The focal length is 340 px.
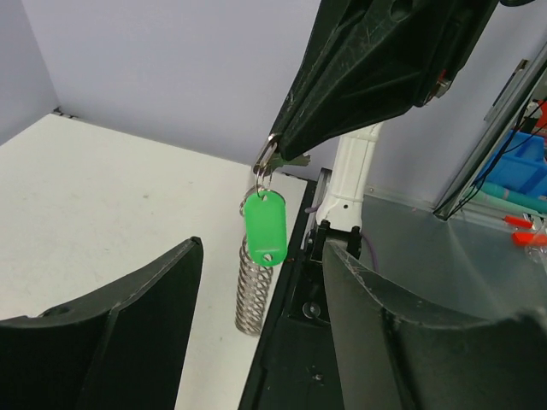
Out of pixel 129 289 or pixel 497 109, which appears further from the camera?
pixel 497 109

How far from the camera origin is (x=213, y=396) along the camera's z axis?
46.5cm

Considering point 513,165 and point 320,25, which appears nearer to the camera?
point 320,25

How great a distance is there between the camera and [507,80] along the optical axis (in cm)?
58.1

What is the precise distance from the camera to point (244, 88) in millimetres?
735

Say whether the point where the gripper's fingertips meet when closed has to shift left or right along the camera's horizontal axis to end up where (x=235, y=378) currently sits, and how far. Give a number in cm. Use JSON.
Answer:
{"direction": "left", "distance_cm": 4.8}

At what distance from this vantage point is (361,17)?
140 mm

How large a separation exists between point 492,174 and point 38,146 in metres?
1.138

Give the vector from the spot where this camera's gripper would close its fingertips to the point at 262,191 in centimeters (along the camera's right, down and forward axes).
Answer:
(0.1, -2.6, 1.8)

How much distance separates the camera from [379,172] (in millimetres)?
781

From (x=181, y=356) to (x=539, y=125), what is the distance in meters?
1.294

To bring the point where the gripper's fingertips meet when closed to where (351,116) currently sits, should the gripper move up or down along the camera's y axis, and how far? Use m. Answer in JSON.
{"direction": "up", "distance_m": 0.063}

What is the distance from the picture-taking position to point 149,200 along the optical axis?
2.313ft

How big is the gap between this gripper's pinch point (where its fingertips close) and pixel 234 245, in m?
0.508

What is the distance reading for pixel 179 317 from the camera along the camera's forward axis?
0.118m

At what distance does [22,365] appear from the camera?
5.0 cm

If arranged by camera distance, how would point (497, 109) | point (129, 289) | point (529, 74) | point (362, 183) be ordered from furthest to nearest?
point (497, 109) > point (529, 74) > point (362, 183) > point (129, 289)

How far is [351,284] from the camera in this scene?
9.5cm

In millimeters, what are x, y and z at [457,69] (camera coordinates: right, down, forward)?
(92, -69, 164)

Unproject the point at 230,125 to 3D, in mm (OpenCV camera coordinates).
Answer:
(-100, -199, 809)

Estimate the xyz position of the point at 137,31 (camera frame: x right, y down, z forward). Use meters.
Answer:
(-0.289, -0.381, 0.714)

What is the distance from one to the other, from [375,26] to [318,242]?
0.392 metres

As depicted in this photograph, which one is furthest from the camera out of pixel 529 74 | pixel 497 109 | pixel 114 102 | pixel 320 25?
pixel 114 102

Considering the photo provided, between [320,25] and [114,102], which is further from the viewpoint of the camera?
[114,102]

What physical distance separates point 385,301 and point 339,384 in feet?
1.582

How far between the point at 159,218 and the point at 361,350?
2.102 ft

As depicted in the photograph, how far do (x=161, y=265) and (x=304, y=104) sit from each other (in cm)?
9.4
